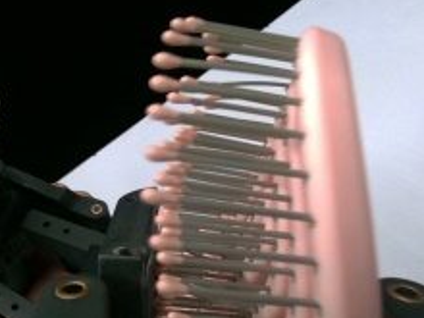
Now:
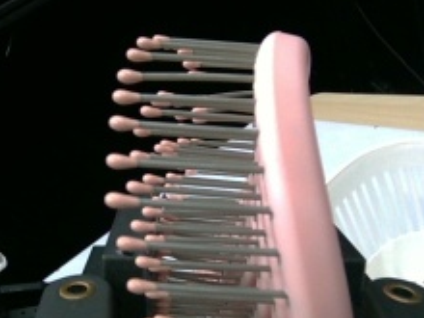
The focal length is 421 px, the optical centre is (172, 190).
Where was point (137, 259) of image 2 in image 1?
moved
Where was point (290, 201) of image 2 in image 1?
moved
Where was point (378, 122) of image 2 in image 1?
out of view
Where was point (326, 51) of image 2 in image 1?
out of view
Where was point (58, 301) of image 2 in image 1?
on the gripper
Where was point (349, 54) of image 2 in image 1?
out of view
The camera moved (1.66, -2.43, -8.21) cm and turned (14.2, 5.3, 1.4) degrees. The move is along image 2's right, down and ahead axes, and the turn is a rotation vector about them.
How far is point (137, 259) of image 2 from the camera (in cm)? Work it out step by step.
In image 1: it moved, so can't triangulate
Depth ≈ 7.6 cm
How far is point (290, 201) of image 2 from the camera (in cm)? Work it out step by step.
In image 1: it moved, so can't triangulate
Depth ≈ 6.5 cm
